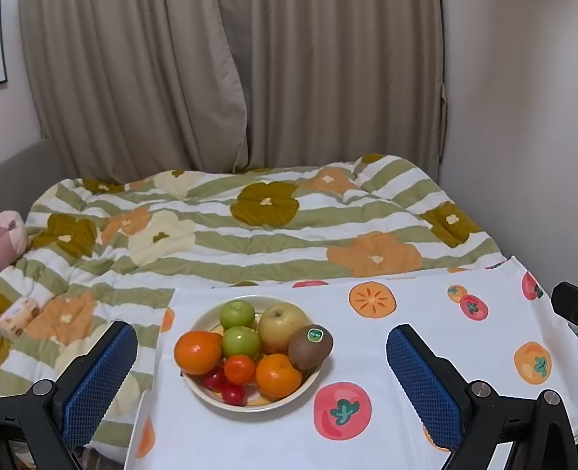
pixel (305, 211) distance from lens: 1008 mm
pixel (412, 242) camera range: 877 mm
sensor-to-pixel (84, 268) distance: 821 mm
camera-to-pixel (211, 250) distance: 906 mm
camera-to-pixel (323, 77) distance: 1243 mm
